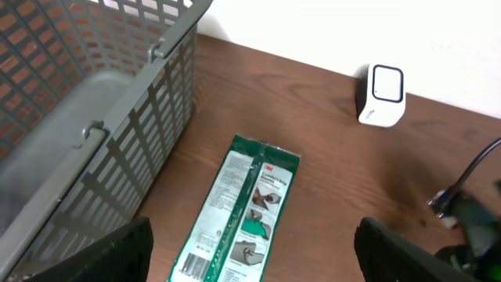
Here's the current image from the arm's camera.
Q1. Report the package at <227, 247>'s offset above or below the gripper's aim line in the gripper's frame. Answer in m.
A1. 0.262 metres down

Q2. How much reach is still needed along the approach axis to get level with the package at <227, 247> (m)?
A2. 0.220 metres

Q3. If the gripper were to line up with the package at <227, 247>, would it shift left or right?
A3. left

